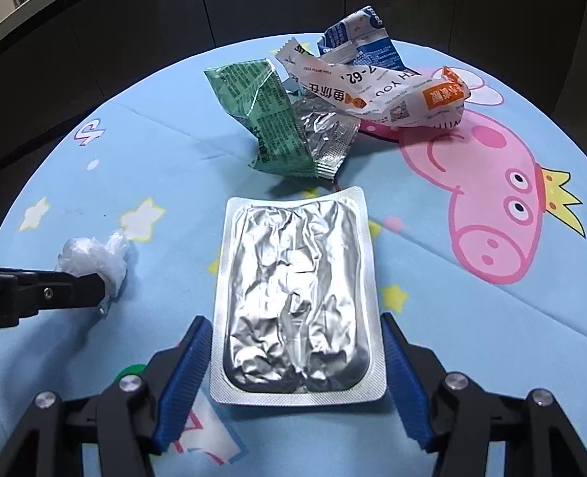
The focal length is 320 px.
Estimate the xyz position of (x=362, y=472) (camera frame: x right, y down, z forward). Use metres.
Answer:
(0.027, 0.093, 0.098)

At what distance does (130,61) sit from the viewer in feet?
2.075

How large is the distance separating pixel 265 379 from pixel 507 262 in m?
0.135

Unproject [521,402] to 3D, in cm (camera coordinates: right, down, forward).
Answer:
(6.4, 4.6, 6.2)

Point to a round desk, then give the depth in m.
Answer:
(472, 360), 0.117 m

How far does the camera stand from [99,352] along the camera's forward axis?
14.0 centimetres

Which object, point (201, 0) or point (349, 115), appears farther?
point (201, 0)

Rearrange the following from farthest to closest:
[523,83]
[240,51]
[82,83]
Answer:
1. [523,83]
2. [82,83]
3. [240,51]

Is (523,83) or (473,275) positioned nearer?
(473,275)

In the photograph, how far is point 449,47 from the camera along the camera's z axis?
743 millimetres

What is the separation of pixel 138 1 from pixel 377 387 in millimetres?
834

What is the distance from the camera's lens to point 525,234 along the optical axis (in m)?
0.149

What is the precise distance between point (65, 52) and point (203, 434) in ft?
2.955

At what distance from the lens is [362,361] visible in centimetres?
10.4

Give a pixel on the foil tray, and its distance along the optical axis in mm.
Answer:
[296, 299], 120 mm

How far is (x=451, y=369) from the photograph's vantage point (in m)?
0.117

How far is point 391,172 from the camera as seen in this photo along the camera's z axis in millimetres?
187

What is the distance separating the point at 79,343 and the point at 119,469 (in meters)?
0.136

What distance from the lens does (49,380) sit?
0.427 ft
